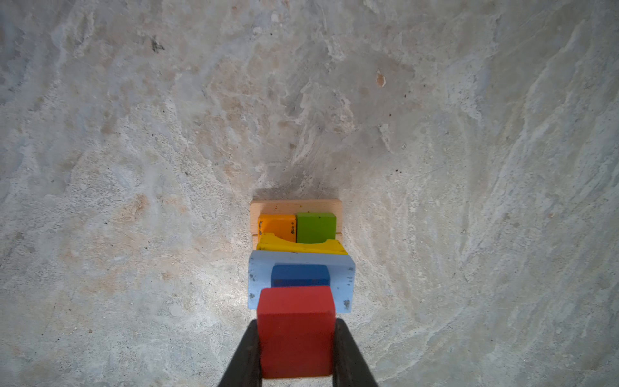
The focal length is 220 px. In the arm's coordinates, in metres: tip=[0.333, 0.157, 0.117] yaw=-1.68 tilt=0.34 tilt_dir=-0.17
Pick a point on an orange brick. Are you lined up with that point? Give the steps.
Orange brick: pixel (280, 224)
Going straight down, the gripper lands at: (295, 333)
Error right in the image ≈ -0.009 m
Error up in the image ≈ 0.030 m
Image right, in the arm's axes = (cos(yaw), sin(yaw)) = (cos(-1.68), sin(-1.68)) = (-0.109, -0.994)
Image up, in the arm's axes = (-sin(yaw), cos(yaw)) = (0.994, -0.109)
Move = error right × image right + error up × image up = -0.009 × (-0.109, -0.994) + 0.030 × (0.994, -0.109) = (0.031, 0.006) m
New position = tip + move = (0.333, 0.157) + (0.031, 0.006) = (0.364, 0.163) m
Distance to move = √(0.031² + 0.006²) = 0.032 m
Lined up (within 0.02 m)? 0.032 ≥ 0.02, so no
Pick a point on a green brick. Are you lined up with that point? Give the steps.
Green brick: pixel (314, 223)
Going straight down, the gripper lands at: (295, 333)
Error right in the image ≈ 0.016 m
Error up in the image ≈ 0.031 m
Image right, in the arm's axes = (cos(yaw), sin(yaw)) = (cos(-1.68), sin(-1.68)) = (-0.109, -0.994)
Image up, in the arm's axes = (-sin(yaw), cos(yaw)) = (0.994, -0.109)
Move = error right × image right + error up × image up = 0.016 × (-0.109, -0.994) + 0.031 × (0.994, -0.109) = (0.029, -0.019) m
New position = tip + move = (0.333, 0.157) + (0.029, -0.019) = (0.362, 0.138) m
Distance to move = √(0.029² + (-0.019)²) = 0.035 m
Lined up (within 0.02 m)? 0.035 ≥ 0.02, so no
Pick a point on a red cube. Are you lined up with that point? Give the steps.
Red cube: pixel (295, 311)
Going straight down, the gripper lands at: (295, 333)
Error right in the image ≈ 0.000 m
Error up in the image ≈ 0.016 m
Image right, in the arm's axes = (cos(yaw), sin(yaw)) = (cos(-1.68), sin(-1.68)) = (-0.109, -0.994)
Image up, in the arm's axes = (-sin(yaw), cos(yaw)) = (0.994, -0.109)
Move = error right × image right + error up × image up = 0.000 × (-0.109, -0.994) + 0.016 × (0.994, -0.109) = (0.016, -0.002) m
New position = tip + move = (0.333, 0.157) + (0.016, -0.002) = (0.349, 0.155) m
Distance to move = √(0.016² + (-0.002)²) = 0.016 m
Lined up (within 0.02 m)? 0.016 < 0.02, so yes
